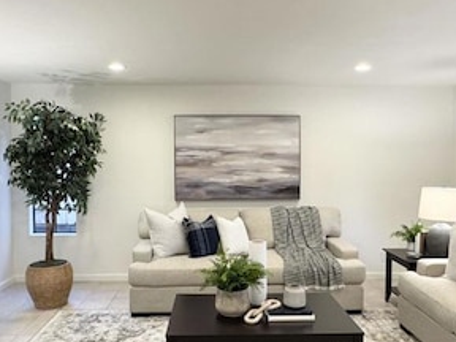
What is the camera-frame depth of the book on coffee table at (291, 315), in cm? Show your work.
Edges: (266, 315), (315, 315)
Real span across the view ≈ 31.1 cm
Span in pixels = 315 - 266 = 49 px
Focal length ≈ 450 px
Distance from the camera = focal length * real span / span in pixels = 450 * 31.1 / 49 = 285.6 cm
